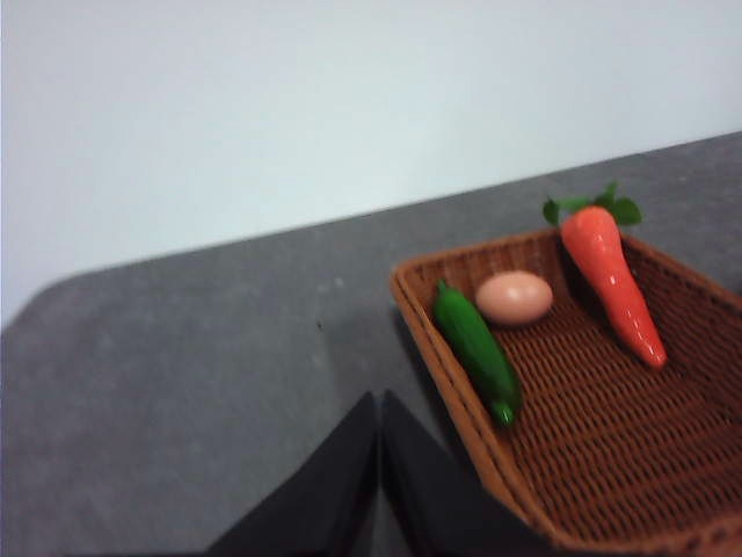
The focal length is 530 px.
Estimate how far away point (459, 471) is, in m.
0.09
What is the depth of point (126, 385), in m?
0.46
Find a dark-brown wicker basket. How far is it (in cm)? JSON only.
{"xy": [613, 463], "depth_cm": 29.4}
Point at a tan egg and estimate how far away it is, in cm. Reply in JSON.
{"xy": [515, 297], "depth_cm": 40.2}
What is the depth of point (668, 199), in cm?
64.2
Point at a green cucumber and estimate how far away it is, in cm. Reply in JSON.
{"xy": [475, 348], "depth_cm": 36.0}
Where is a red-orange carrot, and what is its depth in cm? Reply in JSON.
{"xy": [611, 281], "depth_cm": 38.9}
